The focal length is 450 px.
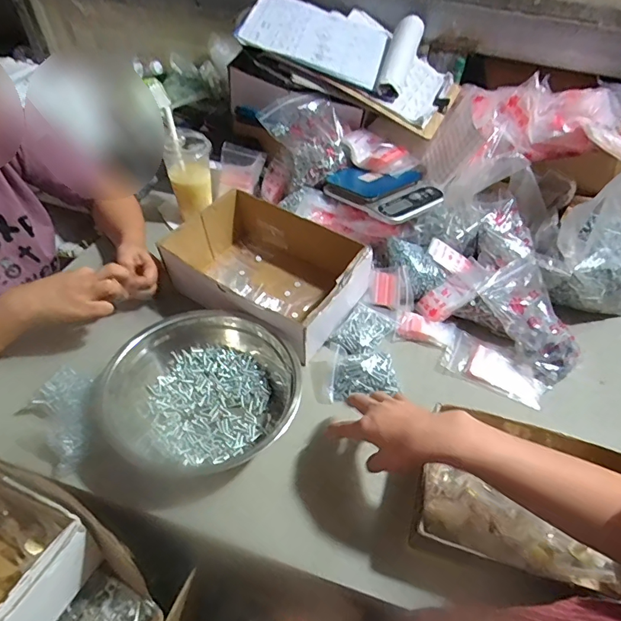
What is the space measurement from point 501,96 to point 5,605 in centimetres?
106.5

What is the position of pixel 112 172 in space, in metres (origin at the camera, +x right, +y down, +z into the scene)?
(-0.367, -0.255, 0.867)

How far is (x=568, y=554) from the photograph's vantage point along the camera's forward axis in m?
0.47

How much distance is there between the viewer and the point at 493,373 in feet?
2.24

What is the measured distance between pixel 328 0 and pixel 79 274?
2.630ft

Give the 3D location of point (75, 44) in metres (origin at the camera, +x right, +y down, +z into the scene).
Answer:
(-0.623, -0.707, 1.260)

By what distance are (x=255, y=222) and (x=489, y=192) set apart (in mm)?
442

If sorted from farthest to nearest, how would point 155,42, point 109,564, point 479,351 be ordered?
point 155,42 → point 479,351 → point 109,564

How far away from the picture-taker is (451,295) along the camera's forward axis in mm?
732

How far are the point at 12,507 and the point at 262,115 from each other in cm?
74.5

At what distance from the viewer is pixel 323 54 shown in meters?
0.86

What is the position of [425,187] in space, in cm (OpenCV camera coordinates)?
(20.6, -21.9, 80.3)

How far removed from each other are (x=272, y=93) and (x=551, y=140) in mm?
526

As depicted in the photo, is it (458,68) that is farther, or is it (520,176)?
(458,68)

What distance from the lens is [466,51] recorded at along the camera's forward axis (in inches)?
38.21

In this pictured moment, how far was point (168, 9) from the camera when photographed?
3.644 feet

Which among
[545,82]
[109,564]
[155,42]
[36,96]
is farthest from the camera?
[155,42]

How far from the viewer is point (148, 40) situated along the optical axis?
1.18m

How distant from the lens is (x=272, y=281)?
792mm

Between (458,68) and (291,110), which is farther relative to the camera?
(458,68)

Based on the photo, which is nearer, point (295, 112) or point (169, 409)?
point (169, 409)

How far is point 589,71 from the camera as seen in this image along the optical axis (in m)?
0.95

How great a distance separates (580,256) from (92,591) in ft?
2.81
